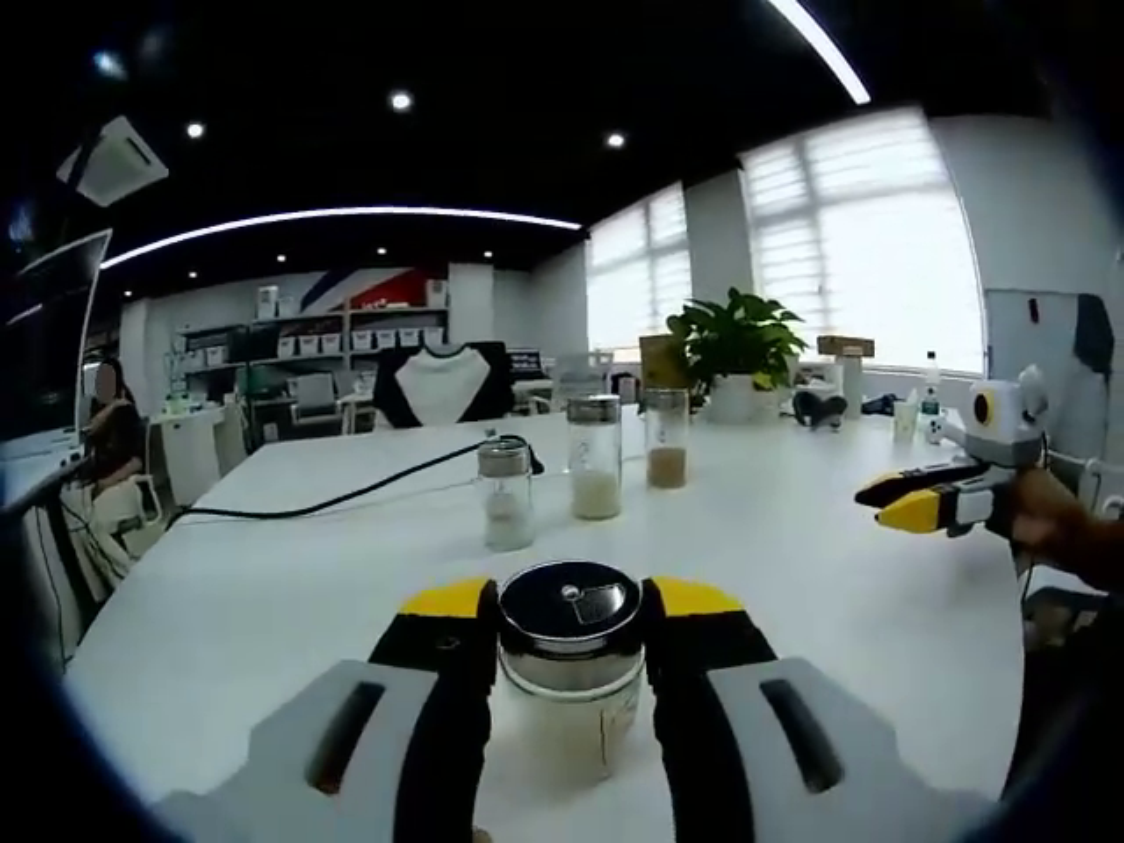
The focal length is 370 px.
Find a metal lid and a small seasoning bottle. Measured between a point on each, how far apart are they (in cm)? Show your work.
Metal lid: pixel (590, 408), depth ≈ 34.9 cm
Small seasoning bottle: pixel (501, 457), depth ≈ 29.5 cm
Difference across the image ≈ 8.6 cm
Depth difference = 34.9 - 29.5 = 5.4 cm
Total distance = sqrt(difference across the image^2 + depth difference^2) = sqrt(8.6^2 + 5.4^2) = 10.2 cm
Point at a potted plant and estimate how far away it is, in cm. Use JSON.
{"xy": [740, 346], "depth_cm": 87.3}
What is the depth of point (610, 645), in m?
0.086
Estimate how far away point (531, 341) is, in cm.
553.9
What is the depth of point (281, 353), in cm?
364.0
